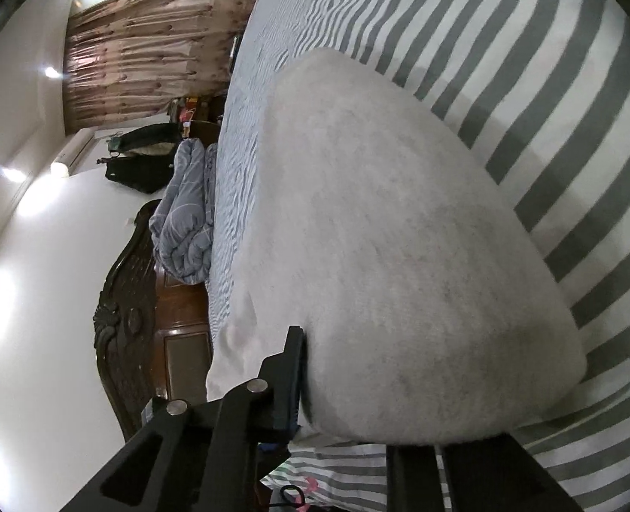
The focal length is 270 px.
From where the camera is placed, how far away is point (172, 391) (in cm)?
116.2

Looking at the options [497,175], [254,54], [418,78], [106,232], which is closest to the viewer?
[497,175]

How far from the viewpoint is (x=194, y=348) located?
1.346 m

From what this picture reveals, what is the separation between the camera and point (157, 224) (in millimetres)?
1130

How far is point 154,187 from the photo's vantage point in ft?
6.956

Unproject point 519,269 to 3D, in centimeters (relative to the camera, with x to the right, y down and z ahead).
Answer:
(4.9, 0.3, 5.0)

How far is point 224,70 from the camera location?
2.607 meters

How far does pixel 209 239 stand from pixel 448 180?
1.221m

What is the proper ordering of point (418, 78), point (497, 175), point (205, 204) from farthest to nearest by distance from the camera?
point (205, 204) → point (418, 78) → point (497, 175)

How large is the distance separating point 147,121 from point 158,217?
2687 mm

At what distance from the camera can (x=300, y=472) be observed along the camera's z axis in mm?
267

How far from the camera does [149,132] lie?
1995mm

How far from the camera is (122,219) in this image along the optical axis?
1.865 m

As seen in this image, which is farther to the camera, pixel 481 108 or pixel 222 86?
pixel 222 86

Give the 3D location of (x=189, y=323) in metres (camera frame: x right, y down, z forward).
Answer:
(-0.756, 0.399, 1.430)

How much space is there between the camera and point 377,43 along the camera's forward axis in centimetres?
10.6

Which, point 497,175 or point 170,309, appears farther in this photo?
point 170,309

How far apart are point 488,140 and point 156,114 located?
397.3 cm

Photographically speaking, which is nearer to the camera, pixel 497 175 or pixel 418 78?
pixel 497 175

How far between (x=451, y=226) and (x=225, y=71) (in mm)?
3664

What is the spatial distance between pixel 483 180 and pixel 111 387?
1.748 metres

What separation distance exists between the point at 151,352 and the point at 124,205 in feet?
4.810

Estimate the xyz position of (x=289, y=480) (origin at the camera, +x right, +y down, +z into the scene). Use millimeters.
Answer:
(-42, 344, 298)
